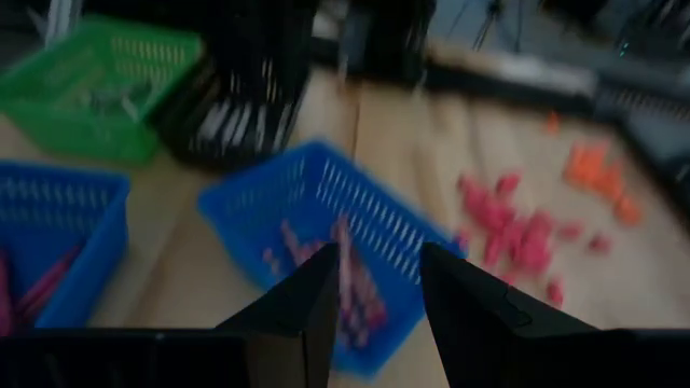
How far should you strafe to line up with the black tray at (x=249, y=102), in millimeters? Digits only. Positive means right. -122
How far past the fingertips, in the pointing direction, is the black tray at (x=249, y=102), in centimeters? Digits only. 30.7
